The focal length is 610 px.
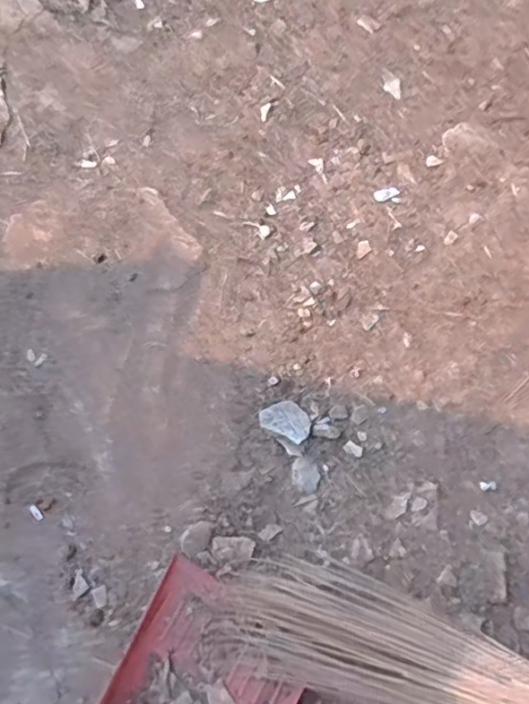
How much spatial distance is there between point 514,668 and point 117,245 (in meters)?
0.937

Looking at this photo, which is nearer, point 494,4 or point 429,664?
point 429,664

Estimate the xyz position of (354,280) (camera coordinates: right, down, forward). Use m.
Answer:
(0.168, -0.133, 1.144)

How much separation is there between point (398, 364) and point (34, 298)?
2.261 feet

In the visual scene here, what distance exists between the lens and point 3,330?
1.130 meters

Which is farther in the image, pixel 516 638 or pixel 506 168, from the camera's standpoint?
pixel 506 168

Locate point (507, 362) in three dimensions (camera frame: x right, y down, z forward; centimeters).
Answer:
(42.0, 1.7, 107.8)

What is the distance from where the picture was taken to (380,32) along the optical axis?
1365 millimetres

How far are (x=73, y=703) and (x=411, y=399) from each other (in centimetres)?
72.0

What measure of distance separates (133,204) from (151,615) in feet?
2.467

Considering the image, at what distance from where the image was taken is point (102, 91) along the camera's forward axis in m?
1.324

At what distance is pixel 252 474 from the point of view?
1.045 m

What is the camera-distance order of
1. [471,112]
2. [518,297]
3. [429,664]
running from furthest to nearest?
[471,112]
[518,297]
[429,664]

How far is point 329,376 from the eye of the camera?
3.580 ft

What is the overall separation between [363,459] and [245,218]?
511 mm

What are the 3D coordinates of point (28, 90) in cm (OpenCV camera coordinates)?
(-51.9, -57.6, 131.2)

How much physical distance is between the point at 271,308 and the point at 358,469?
325mm

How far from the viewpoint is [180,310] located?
44.85 inches

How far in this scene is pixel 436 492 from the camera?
3.383 feet

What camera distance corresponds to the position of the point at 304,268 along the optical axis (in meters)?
1.155

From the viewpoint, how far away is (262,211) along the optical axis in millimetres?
1207

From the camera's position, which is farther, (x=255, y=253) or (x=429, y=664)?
(x=255, y=253)

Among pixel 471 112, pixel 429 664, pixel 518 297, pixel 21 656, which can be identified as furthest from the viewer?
pixel 471 112
